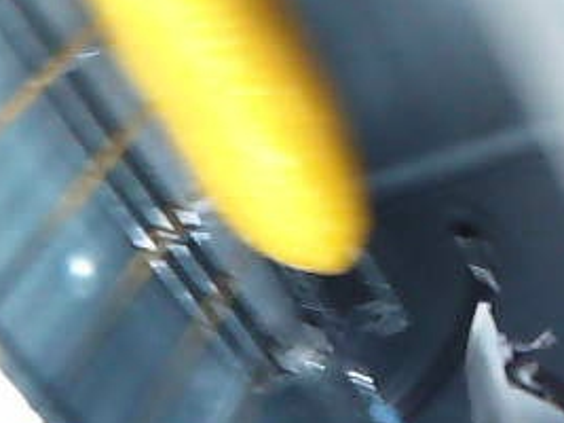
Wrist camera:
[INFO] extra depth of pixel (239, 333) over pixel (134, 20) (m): 0.11
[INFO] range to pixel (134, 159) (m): 0.31
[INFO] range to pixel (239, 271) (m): 0.32
